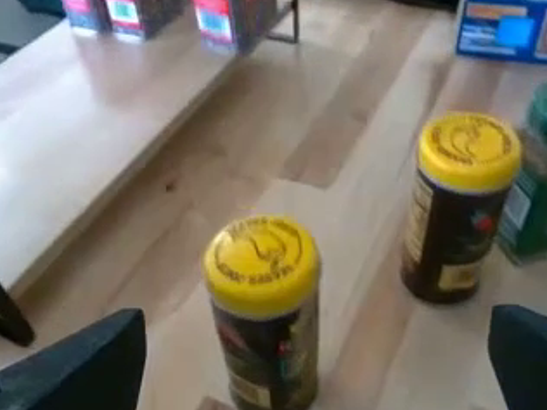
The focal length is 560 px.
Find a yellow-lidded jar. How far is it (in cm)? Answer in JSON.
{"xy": [260, 317], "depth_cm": 22.8}
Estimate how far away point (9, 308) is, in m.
0.316
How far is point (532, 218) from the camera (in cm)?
33.0
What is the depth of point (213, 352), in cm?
33.1
